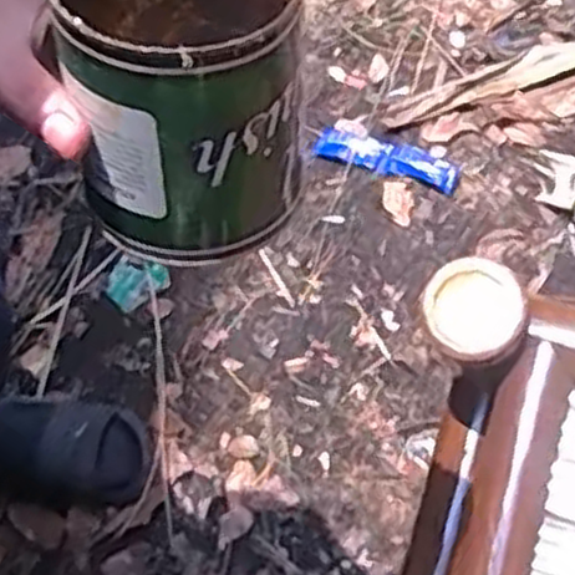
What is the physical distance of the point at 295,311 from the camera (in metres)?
1.249

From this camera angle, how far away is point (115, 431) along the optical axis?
1211 millimetres

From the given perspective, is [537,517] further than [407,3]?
No

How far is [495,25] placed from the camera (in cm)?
137.3

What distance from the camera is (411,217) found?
1265 millimetres

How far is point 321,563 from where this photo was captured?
1.145m

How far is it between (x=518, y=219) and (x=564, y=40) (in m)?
0.294

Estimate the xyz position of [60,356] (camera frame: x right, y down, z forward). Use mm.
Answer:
(-314, 94, 1351)

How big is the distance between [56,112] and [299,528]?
873 mm

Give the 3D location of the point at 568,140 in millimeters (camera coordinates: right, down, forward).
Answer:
(370, -195, 1268)

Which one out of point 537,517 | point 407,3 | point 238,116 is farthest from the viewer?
point 407,3

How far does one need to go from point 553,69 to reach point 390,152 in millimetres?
254

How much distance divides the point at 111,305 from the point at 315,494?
38.7 centimetres

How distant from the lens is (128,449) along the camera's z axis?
121.2 cm

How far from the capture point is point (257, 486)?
1.191m

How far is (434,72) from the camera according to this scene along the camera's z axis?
135.0cm

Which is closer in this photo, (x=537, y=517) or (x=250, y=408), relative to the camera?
(x=537, y=517)

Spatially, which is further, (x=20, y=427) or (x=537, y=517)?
(x=20, y=427)

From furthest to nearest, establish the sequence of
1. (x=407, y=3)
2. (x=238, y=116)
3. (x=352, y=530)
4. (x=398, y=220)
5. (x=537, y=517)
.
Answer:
(x=407, y=3), (x=398, y=220), (x=352, y=530), (x=537, y=517), (x=238, y=116)

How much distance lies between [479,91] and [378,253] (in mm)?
270

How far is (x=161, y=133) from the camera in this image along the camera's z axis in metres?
0.356

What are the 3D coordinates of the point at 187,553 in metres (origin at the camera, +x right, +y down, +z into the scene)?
(-0.119, 0.311, 1.186)

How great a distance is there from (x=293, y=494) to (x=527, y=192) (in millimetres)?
478
